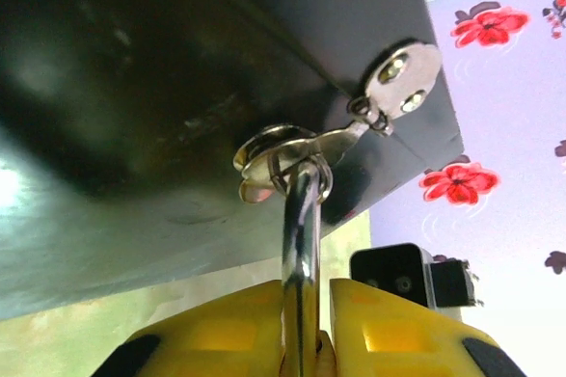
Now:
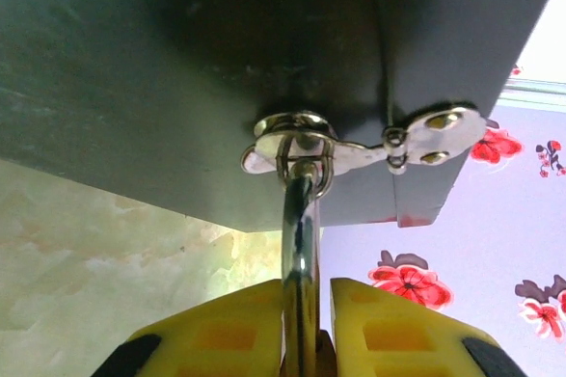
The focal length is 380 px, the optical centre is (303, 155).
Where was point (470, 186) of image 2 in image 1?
[487, 74]
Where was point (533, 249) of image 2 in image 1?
[563, 110]
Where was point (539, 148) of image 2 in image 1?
[546, 12]
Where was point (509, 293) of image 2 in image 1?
[550, 157]
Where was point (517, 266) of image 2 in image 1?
[552, 131]
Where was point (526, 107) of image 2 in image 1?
out of view
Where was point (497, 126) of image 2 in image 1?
[497, 6]
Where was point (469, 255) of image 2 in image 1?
[504, 137]
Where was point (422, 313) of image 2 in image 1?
on the gripper
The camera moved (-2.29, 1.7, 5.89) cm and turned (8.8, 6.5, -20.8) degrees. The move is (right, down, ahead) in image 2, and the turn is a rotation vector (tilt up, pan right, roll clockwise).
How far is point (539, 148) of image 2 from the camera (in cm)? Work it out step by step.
In image 1: (546, 12)
Lens distortion: small
Without the rotation = (546, 12) rotated by (-8.8, -6.5, 20.8) degrees = (506, 159)
Disparity in x = 506 - 539 = -33 px
Pixels from centre = 506 - 303 = 203 px
Depth = (focal length × move right - pixels from centre × move ahead) / disparity = (380 × (-2.29) - 203 × 5.89) / (-33) = (-870.2 - 1195.67) / (-33) = -2065.87 / (-33) = 62.6 cm
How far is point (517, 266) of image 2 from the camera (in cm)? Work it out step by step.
In image 1: (552, 131)
Lens distortion: small
Without the rotation = (552, 131) rotated by (-8.8, -6.5, 20.8) degrees = (482, 267)
Disparity in x = 482 - 517 = -35 px
Pixels from centre = 482 - 303 = 179 px
Depth = (focal length × move right - pixels from centre × move ahead) / disparity = (380 × (-2.29) - 179 × 5.89) / (-35) = (-870.2 - 1054.31) / (-35) = -1924.51 / (-35) = 55.0 cm
